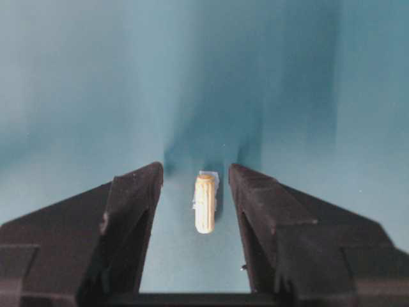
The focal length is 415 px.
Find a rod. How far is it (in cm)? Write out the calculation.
Position in the image: (204, 203)
Edges: (204, 175), (204, 233)
Span in the image = 233 − 175 = 58 px
Actual span ≈ 2.6 cm
Depth = focal length × actual span / span in the image = 415 × 2.6 / 58 = 18.6 cm
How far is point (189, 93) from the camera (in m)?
0.171
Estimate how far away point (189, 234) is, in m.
0.191
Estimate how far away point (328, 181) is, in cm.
17.8
